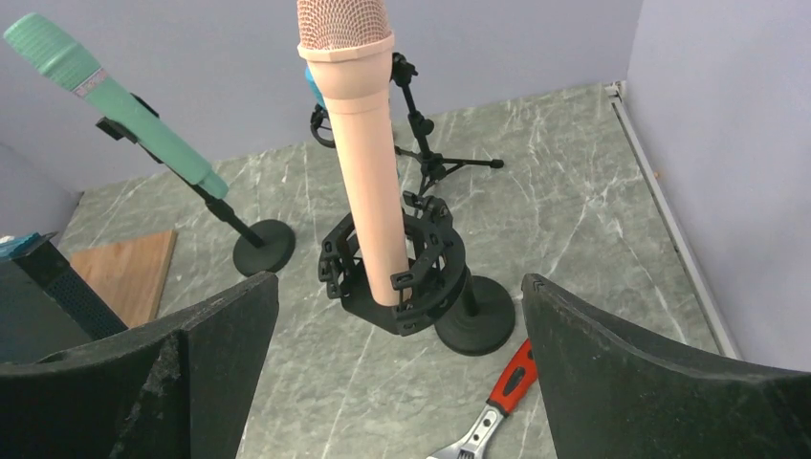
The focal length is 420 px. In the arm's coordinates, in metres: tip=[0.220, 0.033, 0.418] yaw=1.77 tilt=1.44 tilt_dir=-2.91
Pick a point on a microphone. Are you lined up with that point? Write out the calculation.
Microphone: pixel (40, 42)
Going straight down, the gripper lands at: (494, 425)
Error right in the picture ~ -0.337 m
Error up in the picture ~ 0.269 m
Picture right, in the arm's axes = (cos(yaw), sin(yaw)) = (cos(1.77), sin(1.77)) = (-0.198, 0.980)
Picture up, in the arm's axes = (-sin(yaw), cos(yaw)) = (-0.980, -0.198)
Move = error right * picture right + error up * picture up = -0.337 * (-0.198, 0.980) + 0.269 * (-0.980, -0.198) = (-0.197, -0.384) m
Target = tip + move = (0.220, 0.033) + (-0.197, -0.384) = (0.023, -0.351) m
Length of the move = sqrt((-0.197)**2 + (-0.384)**2) = 0.432 m
Lined up (within 0.02 m)? 0.432 >= 0.02, so no
